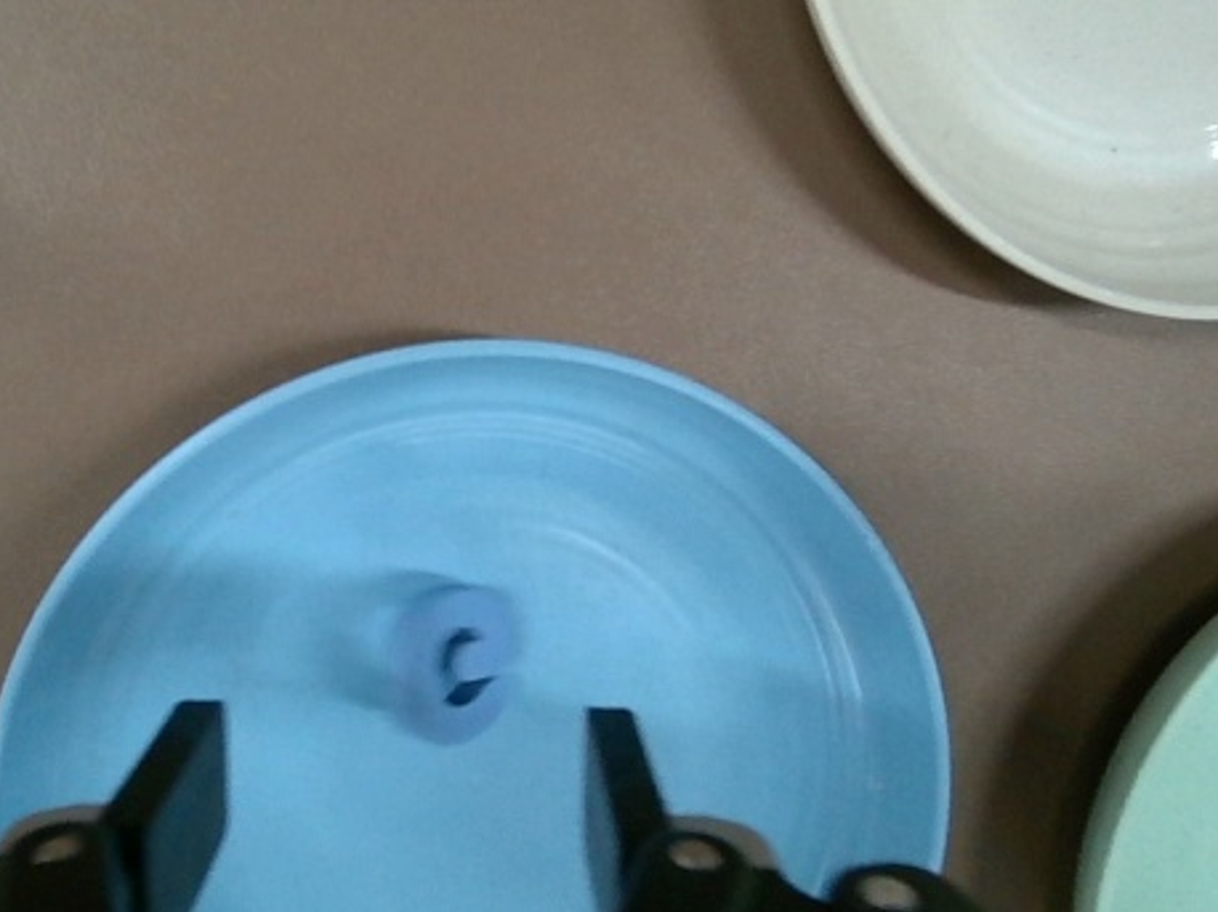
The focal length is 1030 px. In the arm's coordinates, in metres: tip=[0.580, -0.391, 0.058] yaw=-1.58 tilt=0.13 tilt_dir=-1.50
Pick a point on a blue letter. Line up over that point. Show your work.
Blue letter: pixel (448, 663)
Spot straight below the gripper: (384, 659)
Gap right in the picture ≈ 0.014 m
Gap up in the picture ≈ 0.000 m
Picture right, in the arm's axes = (cos(yaw), sin(yaw)) = (cos(-1.58), sin(-1.58)) = (-0.009, -1.000)
Picture up, in the arm's axes = (-sin(yaw), cos(yaw)) = (1.000, -0.009)
Move = gap right · picture right + gap up · picture up = 0.014 · (-0.009, -1.000) + 0.000 · (1.000, -0.009) = (0.000, -0.014) m
Goal = tip + move = (0.580, -0.391) + (0.000, -0.014) = (0.580, -0.405) m
Length of the move = √(0.000² + (-0.014)²) = 0.014 m
Lined up to begin with (within 0.02 m)? 0.014 < 0.02, so yes
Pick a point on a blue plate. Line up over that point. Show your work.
Blue plate: pixel (89, 623)
Spot straight below the gripper: (384, 659)
Gap right in the picture ≈ -0.058 m
Gap up in the picture ≈ 0.015 m
Picture right, in the arm's axes = (cos(yaw), sin(yaw)) = (cos(-1.58), sin(-1.58)) = (-0.009, -1.000)
Picture up, in the arm's axes = (-sin(yaw), cos(yaw)) = (1.000, -0.009)
Move = gap right · picture right + gap up · picture up = -0.058 · (-0.009, -1.000) + 0.015 · (1.000, -0.009) = (0.016, 0.058) m
Goal = tip + move = (0.580, -0.391) + (0.016, 0.058) = (0.596, -0.333) m
Length of the move = √(0.016² + 0.058²) = 0.060 m
Lined up to begin with (within 0.02 m)? 0.060 ≥ 0.02, so no
